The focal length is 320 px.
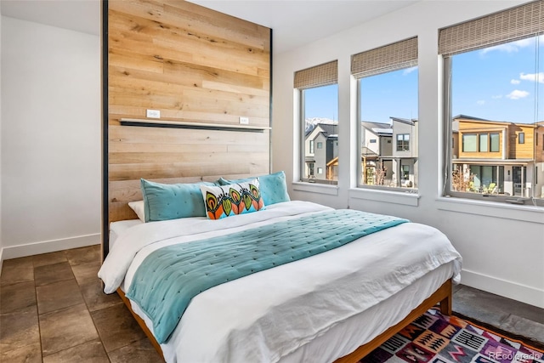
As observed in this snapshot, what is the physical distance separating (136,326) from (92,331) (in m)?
0.27

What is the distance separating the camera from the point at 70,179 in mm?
4008

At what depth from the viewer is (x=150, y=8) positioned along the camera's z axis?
297cm

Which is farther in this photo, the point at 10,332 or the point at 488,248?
the point at 488,248

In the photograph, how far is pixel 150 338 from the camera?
1.84 m

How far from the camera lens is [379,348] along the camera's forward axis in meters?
1.96

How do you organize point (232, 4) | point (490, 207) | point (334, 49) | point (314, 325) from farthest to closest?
point (334, 49) → point (232, 4) → point (490, 207) → point (314, 325)

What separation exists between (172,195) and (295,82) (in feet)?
8.72

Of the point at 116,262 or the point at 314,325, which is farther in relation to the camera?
the point at 116,262

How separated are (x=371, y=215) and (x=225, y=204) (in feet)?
3.96

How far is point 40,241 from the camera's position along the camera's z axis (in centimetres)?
386

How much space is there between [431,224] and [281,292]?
89.8 inches

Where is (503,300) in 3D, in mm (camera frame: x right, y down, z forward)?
(1858, 955, 2602)

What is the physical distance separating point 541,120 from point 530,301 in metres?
1.41

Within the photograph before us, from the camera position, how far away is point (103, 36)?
9.00ft

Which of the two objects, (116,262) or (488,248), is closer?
(116,262)

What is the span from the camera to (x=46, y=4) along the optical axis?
324 centimetres

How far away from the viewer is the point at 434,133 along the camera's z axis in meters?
3.03

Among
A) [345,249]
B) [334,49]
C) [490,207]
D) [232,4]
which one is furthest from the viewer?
[334,49]

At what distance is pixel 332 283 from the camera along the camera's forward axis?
1520 millimetres

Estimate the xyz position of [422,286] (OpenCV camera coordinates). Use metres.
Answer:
(0.93, 0.65, 2.00)

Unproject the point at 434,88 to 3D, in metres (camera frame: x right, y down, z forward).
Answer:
(1.51, -0.86, 3.01)

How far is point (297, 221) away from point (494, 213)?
5.46 feet
